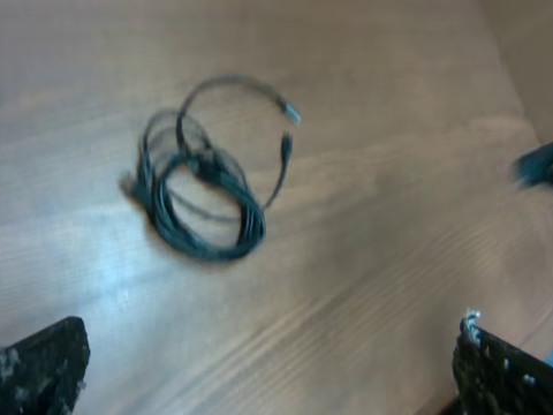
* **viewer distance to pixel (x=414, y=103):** 0.633 m
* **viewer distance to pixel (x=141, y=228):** 0.360 m
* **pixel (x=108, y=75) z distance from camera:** 0.384 m
